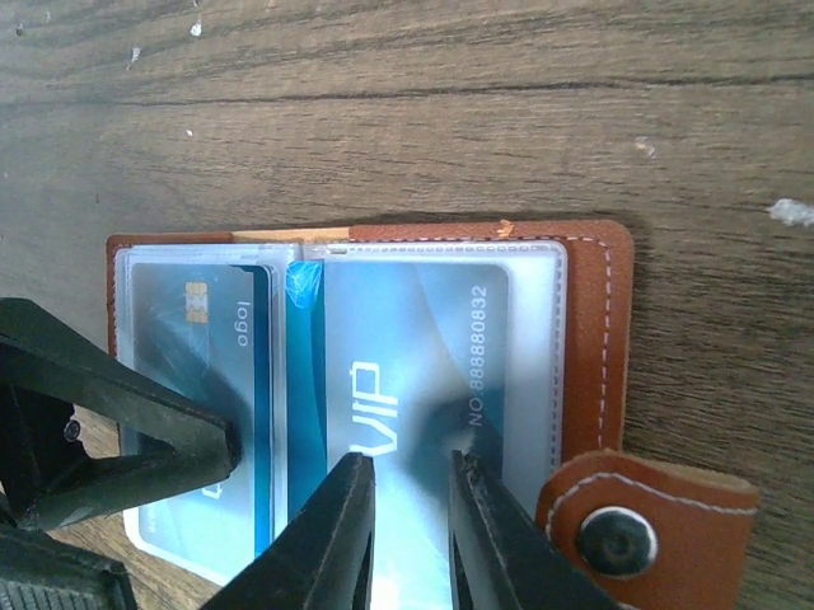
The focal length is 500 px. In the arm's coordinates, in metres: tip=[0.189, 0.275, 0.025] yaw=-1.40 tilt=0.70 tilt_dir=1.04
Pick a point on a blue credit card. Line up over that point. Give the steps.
Blue credit card: at (397, 343)
Going straight down, the gripper lands at: (430, 474)
Gap right in the picture ~ -0.007 m
Gap up in the picture ~ 0.026 m
Picture right, in the arm's axes = (cos(yaw), sin(yaw)) = (cos(-1.40), sin(-1.40)) = (0.170, -0.985)
Picture up, in the arm's axes = (-sin(yaw), cos(yaw)) = (0.985, 0.170)
Move = gap right * picture right + gap up * picture up = -0.007 * (0.170, -0.985) + 0.026 * (0.985, 0.170) = (0.024, 0.011) m
New position = tip + move = (0.189, 0.275) + (0.024, 0.011) = (0.213, 0.286) m
Length of the move = sqrt(0.024**2 + 0.011**2) = 0.026 m
Lined up to begin with (within 0.02 m)? 0.026 >= 0.02, so no
